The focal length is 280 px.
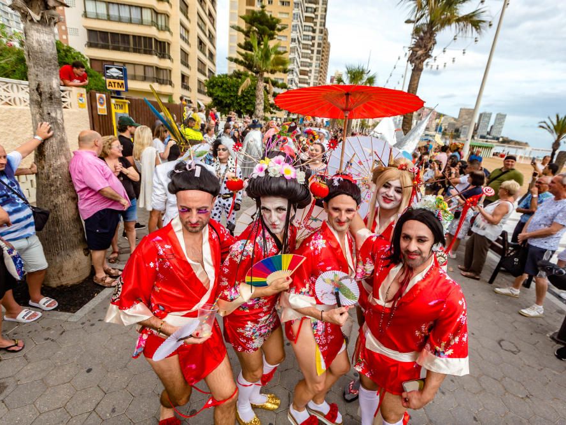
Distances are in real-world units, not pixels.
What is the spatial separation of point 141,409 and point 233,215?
3.40 m

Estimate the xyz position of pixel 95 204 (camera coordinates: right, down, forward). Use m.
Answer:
(-2.48, -0.10, 3.75)

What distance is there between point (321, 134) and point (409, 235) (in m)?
7.15

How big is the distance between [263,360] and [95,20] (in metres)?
39.2

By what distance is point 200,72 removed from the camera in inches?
1589

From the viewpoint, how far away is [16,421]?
2233mm

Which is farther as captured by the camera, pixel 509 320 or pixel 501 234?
pixel 501 234

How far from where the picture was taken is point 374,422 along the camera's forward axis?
7.16ft

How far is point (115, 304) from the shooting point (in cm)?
180

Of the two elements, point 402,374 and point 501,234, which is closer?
point 402,374

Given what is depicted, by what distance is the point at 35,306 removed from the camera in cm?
346

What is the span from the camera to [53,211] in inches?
144

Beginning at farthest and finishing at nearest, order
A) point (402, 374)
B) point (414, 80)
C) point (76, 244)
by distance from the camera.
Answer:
point (414, 80)
point (76, 244)
point (402, 374)

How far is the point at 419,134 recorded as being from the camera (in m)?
7.85

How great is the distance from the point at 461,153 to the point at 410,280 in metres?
12.7

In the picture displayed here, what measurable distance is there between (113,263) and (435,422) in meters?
4.85

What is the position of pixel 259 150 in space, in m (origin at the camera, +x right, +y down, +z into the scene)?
(-0.49, -1.31, 5.88)

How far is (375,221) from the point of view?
3.26 meters

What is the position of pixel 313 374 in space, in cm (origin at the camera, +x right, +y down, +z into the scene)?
(23, 119, 202)

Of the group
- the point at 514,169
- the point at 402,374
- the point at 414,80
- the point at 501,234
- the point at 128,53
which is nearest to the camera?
the point at 402,374

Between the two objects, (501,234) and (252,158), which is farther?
(501,234)

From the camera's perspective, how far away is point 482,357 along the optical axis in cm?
331

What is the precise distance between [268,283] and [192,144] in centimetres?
325
